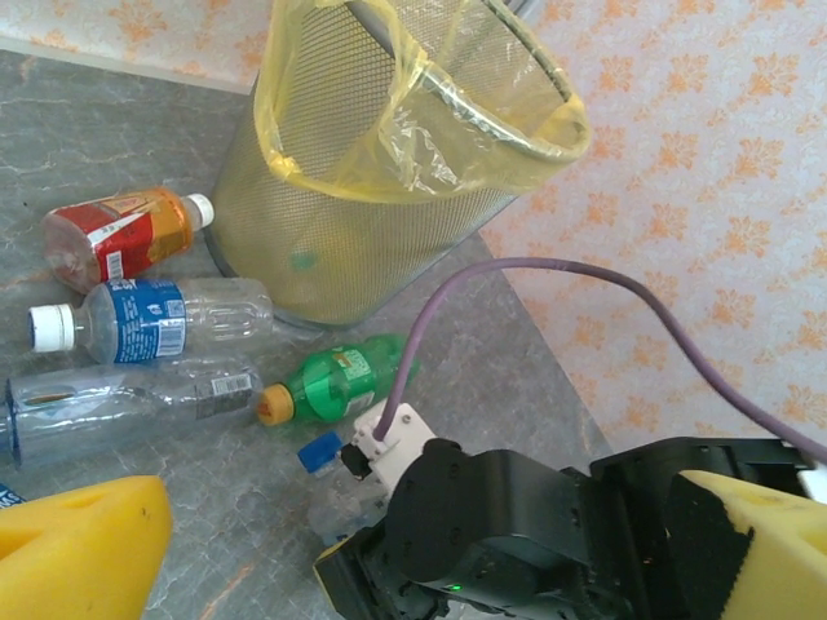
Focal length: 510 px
Question: Left of the end effector or right of it, where's the yellow bag liner at (290, 129)? Reply in plain English.
Answer: That's left.

Question: If the end effector travels 200 millimetres straight along where it's pointed, does it stop short of the yellow bag liner at (290, 129)? Yes or no?
Answer: Yes.

Question: vertical gripper-frame offset to the yellow bag liner at (290, 129)? Measure in mm. Reply in plain English.
Answer: It's 32 millimetres up.

